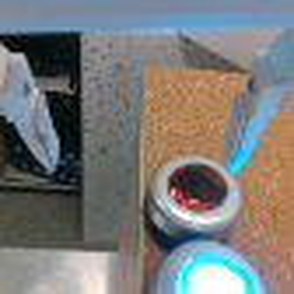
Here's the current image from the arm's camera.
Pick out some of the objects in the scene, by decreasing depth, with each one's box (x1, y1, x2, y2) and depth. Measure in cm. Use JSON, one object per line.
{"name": "black keyboard", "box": [10, 94, 80, 189], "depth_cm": 176.9}
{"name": "silver jar", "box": [144, 154, 242, 242], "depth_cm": 25.3}
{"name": "silver jar", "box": [147, 242, 266, 294], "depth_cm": 21.1}
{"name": "glowing blue light", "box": [175, 252, 256, 294], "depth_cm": 20.9}

